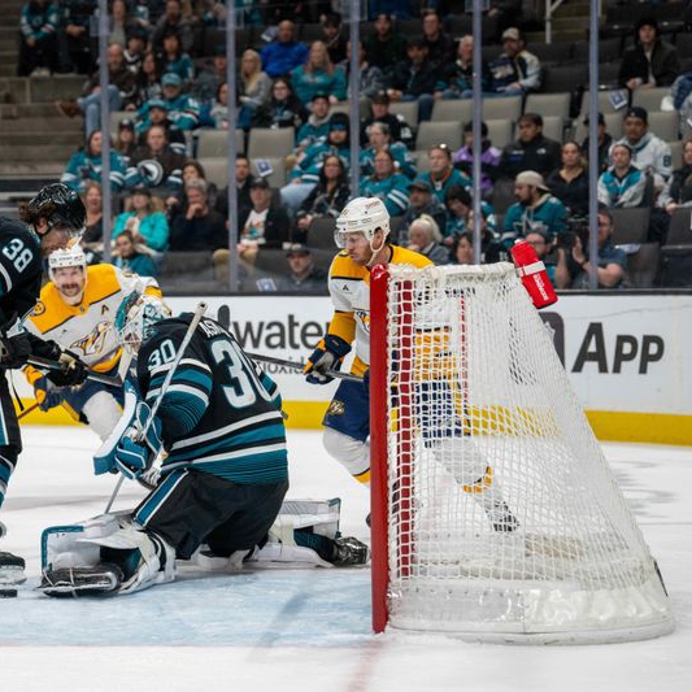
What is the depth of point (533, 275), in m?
7.57
